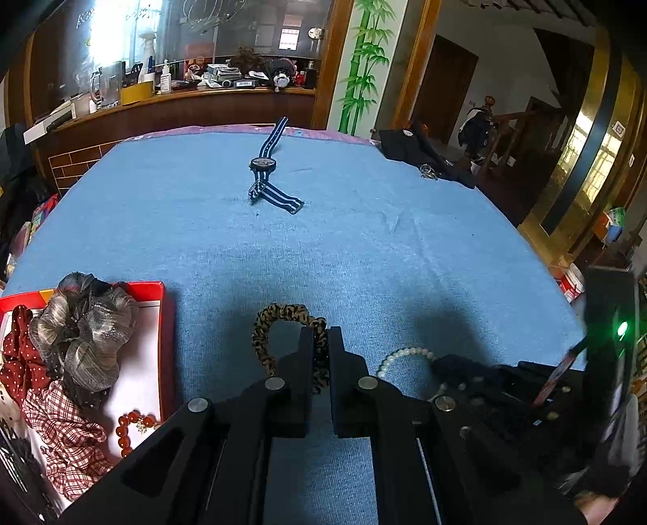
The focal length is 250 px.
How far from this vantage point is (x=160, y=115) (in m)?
0.49

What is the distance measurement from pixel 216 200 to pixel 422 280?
0.861 ft

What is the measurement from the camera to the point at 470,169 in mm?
2454

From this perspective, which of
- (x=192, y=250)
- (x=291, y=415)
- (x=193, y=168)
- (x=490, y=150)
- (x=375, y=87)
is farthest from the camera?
(x=490, y=150)

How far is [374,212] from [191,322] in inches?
10.26

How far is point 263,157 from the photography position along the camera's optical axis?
36.5 cm

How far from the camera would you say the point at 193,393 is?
0.14 metres

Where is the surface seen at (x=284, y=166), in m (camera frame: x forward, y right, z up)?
(0.375, -0.059, 0.169)

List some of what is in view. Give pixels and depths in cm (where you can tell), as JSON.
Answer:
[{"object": "red bead bracelet", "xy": [134, 428]}, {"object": "red box", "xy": [162, 323], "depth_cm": 13.7}, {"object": "blue striped watch", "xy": [265, 170], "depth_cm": 34.3}, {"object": "wooden counter", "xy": [182, 105], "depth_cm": 49.2}, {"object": "grey scrunchie", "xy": [85, 323]}, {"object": "leopard-print scrunchie", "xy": [279, 313], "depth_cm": 13.7}]

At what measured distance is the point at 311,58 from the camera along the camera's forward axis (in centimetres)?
53.6

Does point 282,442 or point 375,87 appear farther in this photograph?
point 375,87

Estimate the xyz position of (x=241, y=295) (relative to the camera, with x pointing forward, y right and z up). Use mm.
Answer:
(202, -67, -21)

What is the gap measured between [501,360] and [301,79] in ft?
2.62

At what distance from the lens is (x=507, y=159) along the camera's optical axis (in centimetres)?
215.6

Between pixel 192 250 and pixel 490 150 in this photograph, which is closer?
pixel 192 250

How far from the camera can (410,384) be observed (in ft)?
0.56

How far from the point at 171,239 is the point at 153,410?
175mm

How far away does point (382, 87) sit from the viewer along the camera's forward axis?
0.68 m
